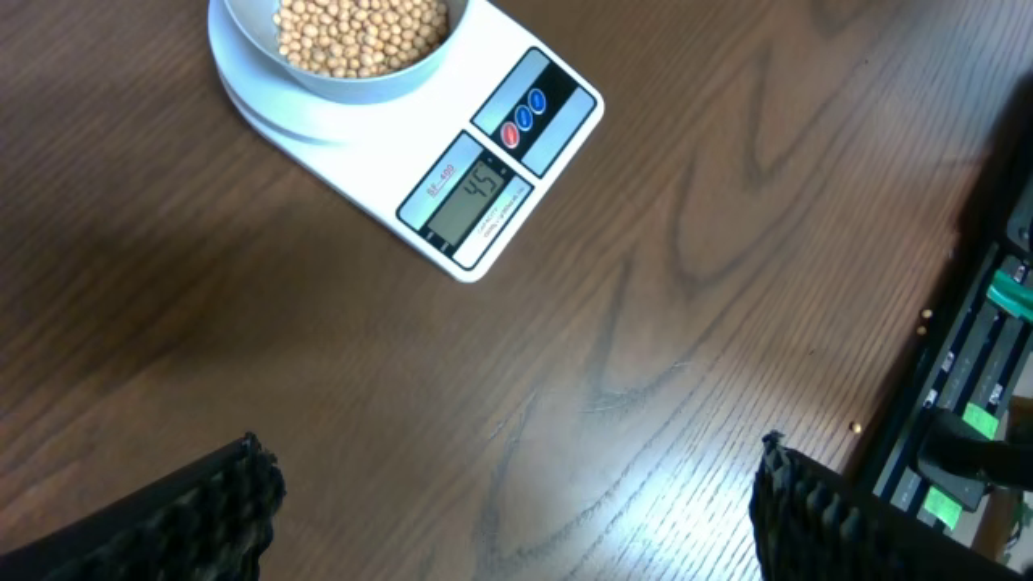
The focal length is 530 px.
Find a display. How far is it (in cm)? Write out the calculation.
Position in the image: (475, 192)
Opposite edges: (441, 235), (492, 171)
Size in pixels = sqrt((492 - 441)**2 + (235 - 171)**2) = 82 px
True size ~ 5.0 cm
Depth = focal length * true size / size in pixels = 530 * 5.0 / 82 = 32.3 cm
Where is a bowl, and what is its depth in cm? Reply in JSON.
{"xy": [357, 91], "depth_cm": 25.7}
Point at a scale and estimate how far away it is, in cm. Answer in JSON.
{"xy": [446, 158], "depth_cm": 30.9}
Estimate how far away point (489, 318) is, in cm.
32.0
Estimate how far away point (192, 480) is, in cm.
7.7
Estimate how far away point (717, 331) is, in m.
0.342
